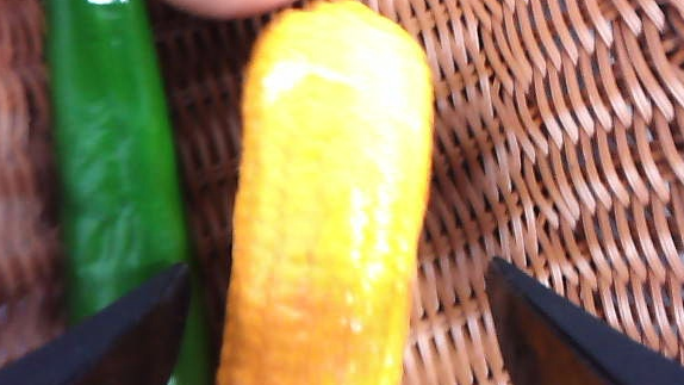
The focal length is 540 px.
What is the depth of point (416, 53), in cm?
14.0
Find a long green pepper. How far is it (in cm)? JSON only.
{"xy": [111, 122], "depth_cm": 13.4}
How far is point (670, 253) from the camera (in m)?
0.147
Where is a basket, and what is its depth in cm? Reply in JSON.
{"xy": [570, 97], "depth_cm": 15.9}
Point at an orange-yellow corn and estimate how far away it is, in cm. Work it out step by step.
Location: (331, 217)
Endpoints: (234, 209), (422, 227)
Apparent span = sqrt((422 - 234)^2 + (227 - 209)^2) = 189 px
Physical span: about 4.6 cm
Depth = focal length * physical span / apparent span = 540 * 4.6 / 189 = 13.1 cm
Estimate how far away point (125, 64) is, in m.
0.137
